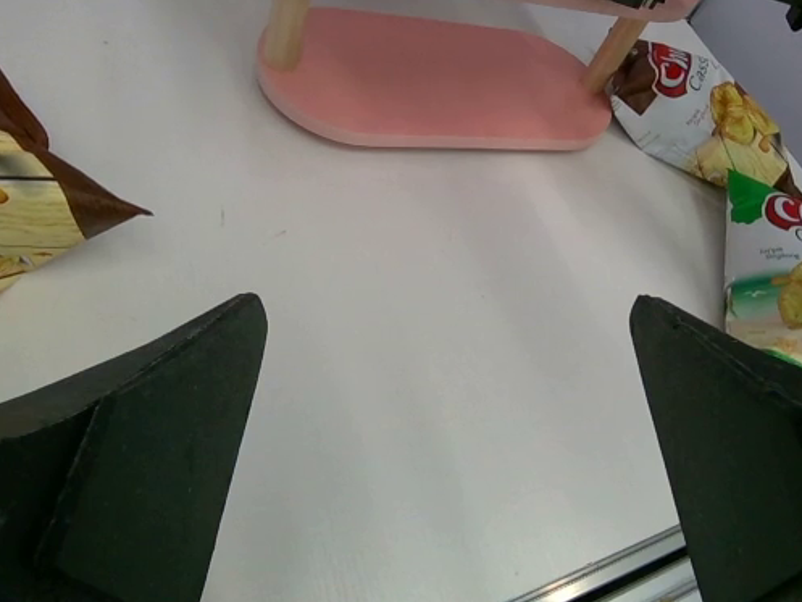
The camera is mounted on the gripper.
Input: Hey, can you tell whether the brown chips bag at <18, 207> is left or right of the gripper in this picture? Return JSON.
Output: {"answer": "left"}
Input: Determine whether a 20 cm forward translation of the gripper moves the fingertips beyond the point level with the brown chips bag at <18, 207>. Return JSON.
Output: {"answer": true}
